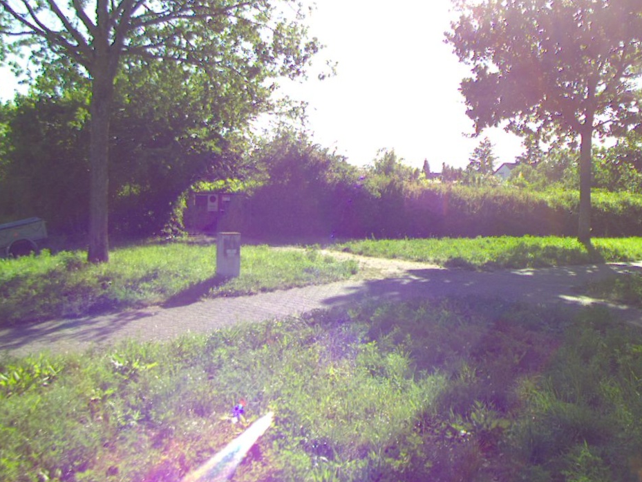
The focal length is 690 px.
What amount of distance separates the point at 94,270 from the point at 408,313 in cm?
548

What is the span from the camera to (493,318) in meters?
7.51

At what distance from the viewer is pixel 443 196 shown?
26937 mm

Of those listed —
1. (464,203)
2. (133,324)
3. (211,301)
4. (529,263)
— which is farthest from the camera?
(464,203)

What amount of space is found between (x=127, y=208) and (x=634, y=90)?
16190mm

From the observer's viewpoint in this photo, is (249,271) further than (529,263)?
No

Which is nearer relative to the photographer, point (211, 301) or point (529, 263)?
point (211, 301)

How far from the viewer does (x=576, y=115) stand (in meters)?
19.3

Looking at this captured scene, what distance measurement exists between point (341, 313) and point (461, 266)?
22.3 ft

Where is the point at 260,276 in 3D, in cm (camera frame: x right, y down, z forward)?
(-92, 51, 1062)

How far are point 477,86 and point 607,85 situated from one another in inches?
172

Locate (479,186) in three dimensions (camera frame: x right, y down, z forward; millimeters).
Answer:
(6809, -2236, 29086)

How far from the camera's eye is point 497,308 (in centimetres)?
835

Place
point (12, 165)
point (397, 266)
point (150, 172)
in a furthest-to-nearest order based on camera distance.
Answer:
point (150, 172) → point (12, 165) → point (397, 266)

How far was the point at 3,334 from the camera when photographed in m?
7.48

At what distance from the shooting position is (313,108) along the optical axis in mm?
25572

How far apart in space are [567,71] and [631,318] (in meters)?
13.6

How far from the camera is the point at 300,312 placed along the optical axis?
25.0 feet

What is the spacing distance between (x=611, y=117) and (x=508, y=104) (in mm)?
5176

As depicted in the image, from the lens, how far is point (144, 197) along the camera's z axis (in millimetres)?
22293

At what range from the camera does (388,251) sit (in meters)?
17.5

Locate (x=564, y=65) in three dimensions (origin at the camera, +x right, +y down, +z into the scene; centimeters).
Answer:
(800, -552, 2206)

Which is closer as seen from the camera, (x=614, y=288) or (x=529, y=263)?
(x=614, y=288)
